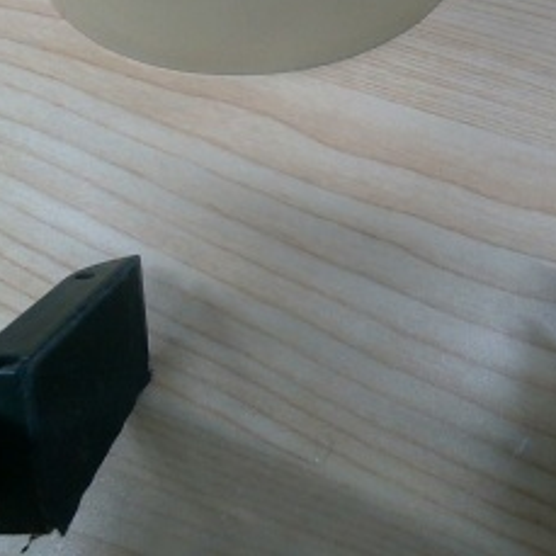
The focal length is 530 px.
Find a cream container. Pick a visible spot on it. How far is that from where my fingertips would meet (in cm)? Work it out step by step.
Where the fingertips would meet: at (349, 295), depth ≈ 11.2 cm
Cream container: at (248, 15), depth ≈ 12.3 cm
Forward = object depth - fingertip depth = 12.3 - 11.2 = 1.1 cm
Right of the fingertips ≈ -2.3 cm
Down from the fingertips ≈ -6.5 cm
Total distance = √(forward² + right² + down²) = √(1.1² + (-2.3)² + (-6.5)²) = 7.0 cm
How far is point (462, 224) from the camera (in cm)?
11.6
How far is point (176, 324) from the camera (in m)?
0.11
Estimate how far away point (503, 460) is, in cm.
9.4
